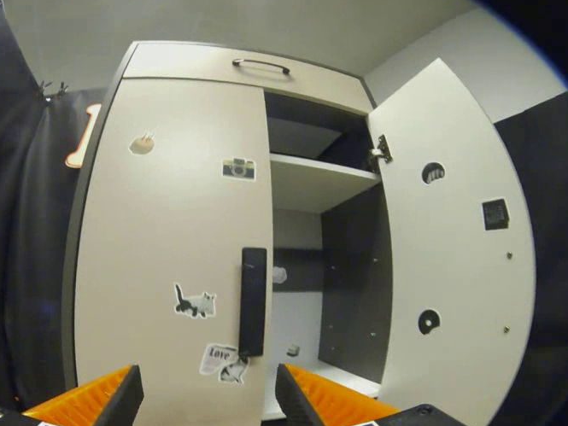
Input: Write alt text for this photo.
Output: A wide-angle view of a pale cabinet with its right door open, with orange-padded gripper fingers at the bottom edge.
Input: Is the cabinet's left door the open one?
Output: No, the right door is open.
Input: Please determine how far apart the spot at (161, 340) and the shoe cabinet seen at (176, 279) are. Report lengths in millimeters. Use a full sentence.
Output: A string stretched from the spot at (161, 340) to the shoe cabinet seen at (176, 279) would measure 88 millimeters.
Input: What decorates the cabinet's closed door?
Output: It has several stickers, including a camera and a cat.
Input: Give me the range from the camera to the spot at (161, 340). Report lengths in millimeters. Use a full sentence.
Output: The camera depth at the spot at (161, 340) is 264 millimeters.
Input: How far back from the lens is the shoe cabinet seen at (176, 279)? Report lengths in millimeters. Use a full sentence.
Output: The estimated depth of the shoe cabinet seen at (176, 279) from the camera is 293 millimeters.
